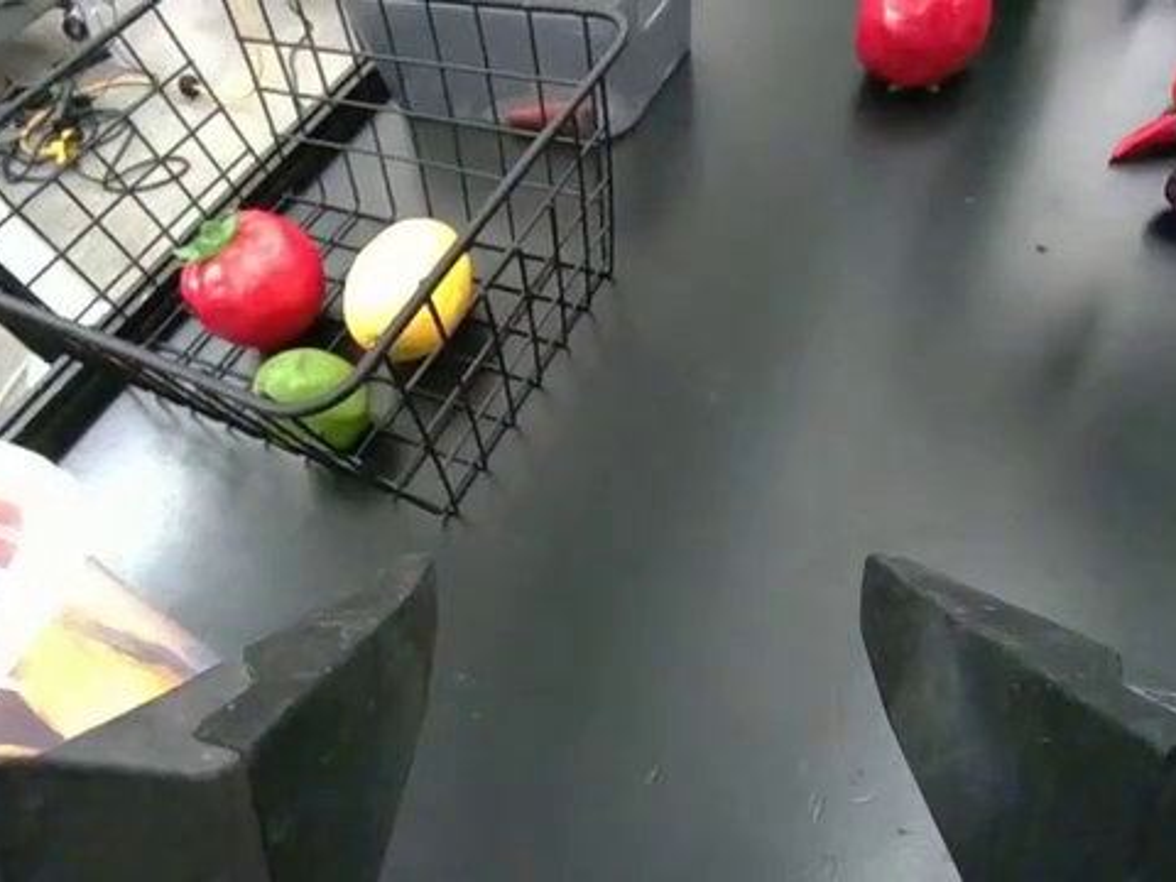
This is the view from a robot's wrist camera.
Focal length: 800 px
### Hey, quick question: would the red tomato at pixel [256, 265] be too wide for the gripper if the fingers open to 10 cm? Reply YES or NO.
NO

### Moving the red pepper at pixel [1152, 138] toward the red tomato at pixel [256, 265]: is that a move to the left or to the right in this view?
left

### When the red pepper at pixel [1152, 138] is moved to the green stem at pixel [216, 231], does it go right or left in the photo?
left

